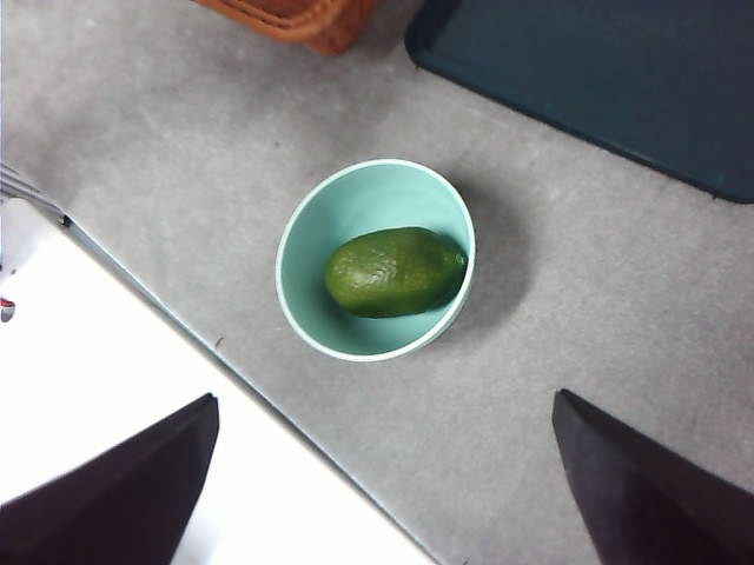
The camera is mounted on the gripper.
fingers to the avocado at <392, 272> forward along the tool axis: 173 mm
lateral gap from the jaws to the avocado at <392, 272>: right by 3 mm
